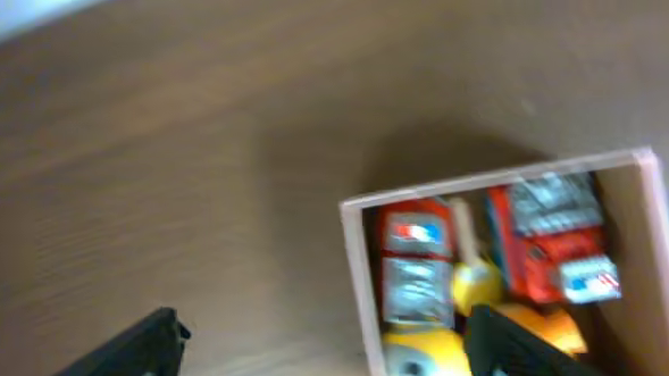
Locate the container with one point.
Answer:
(356, 262)

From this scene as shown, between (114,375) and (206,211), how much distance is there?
0.310 m

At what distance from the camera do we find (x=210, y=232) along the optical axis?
36.2cm

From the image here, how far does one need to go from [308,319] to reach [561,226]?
0.751 feet

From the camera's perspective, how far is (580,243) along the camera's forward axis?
0.259 m

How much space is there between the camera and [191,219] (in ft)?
1.194

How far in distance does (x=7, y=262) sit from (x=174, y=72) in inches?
10.99

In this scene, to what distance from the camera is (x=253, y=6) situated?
35.5 cm

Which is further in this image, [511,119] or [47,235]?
[47,235]

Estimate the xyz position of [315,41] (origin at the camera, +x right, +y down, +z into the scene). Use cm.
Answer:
(-1.8, -13.7, 34.8)

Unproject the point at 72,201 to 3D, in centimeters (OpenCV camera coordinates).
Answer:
(-27.6, 1.4, 37.8)

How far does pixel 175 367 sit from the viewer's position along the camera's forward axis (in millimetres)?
90

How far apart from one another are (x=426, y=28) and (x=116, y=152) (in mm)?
326

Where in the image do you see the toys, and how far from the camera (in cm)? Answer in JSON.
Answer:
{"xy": [548, 245], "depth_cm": 26.7}

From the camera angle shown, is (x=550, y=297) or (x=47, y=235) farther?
(x=47, y=235)

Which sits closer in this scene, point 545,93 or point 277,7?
point 545,93

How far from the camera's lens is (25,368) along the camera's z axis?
0.388 meters

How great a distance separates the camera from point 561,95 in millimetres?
321

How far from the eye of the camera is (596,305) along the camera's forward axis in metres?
0.312
